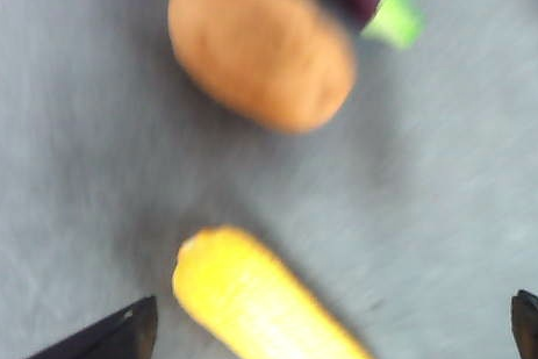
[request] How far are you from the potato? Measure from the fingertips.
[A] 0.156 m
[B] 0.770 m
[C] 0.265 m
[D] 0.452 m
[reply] A
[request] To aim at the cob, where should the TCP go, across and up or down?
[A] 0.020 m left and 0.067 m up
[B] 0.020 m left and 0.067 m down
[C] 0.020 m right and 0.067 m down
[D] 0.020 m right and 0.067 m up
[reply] B
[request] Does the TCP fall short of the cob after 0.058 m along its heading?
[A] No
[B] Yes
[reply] B
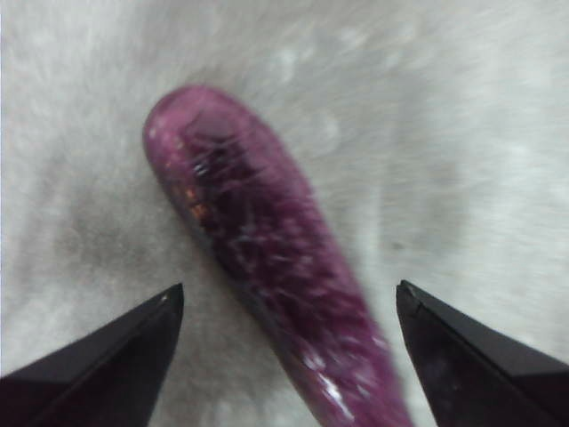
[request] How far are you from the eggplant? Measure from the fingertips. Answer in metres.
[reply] 0.015 m.
